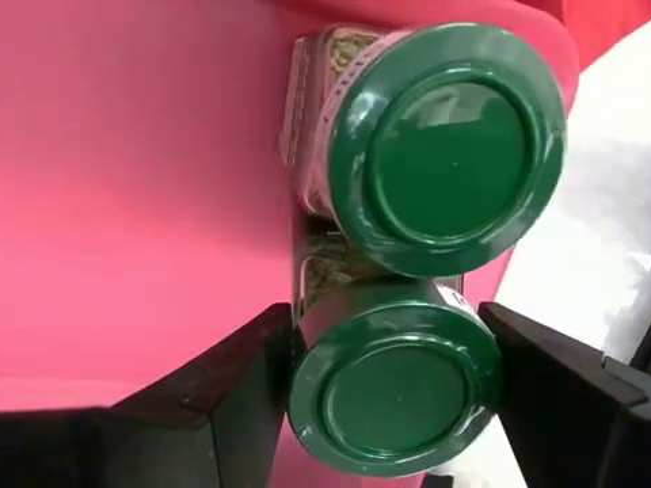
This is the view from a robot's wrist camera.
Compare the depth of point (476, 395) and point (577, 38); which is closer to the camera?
Point (476, 395)

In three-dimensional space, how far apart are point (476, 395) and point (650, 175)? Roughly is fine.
Approx. 8 inches

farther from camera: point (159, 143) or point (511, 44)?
Point (159, 143)

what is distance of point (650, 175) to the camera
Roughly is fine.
Approx. 9 inches

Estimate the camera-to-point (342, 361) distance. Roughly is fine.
Approx. 3 inches

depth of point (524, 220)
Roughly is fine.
Approx. 3 inches

